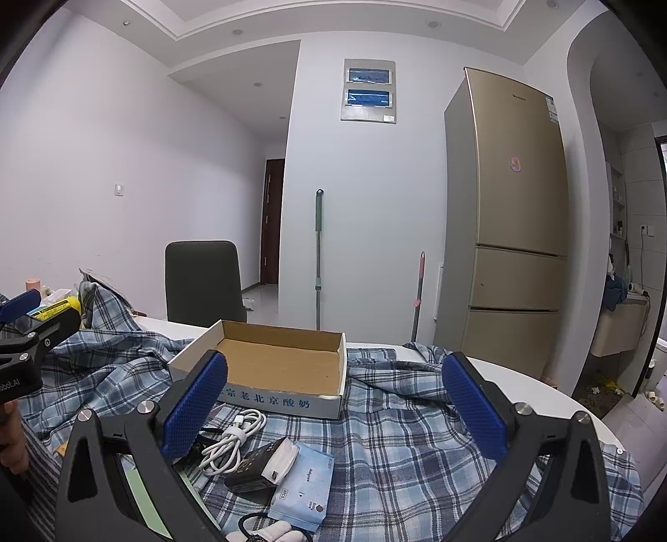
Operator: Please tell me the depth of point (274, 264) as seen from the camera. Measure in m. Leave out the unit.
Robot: 4.27
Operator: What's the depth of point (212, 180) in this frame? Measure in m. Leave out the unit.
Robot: 2.64
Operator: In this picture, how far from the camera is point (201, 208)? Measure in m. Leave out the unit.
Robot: 2.52
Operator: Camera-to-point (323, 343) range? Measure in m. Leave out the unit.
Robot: 0.46
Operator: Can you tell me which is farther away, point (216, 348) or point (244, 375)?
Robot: point (216, 348)
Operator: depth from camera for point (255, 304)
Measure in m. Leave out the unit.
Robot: 3.29
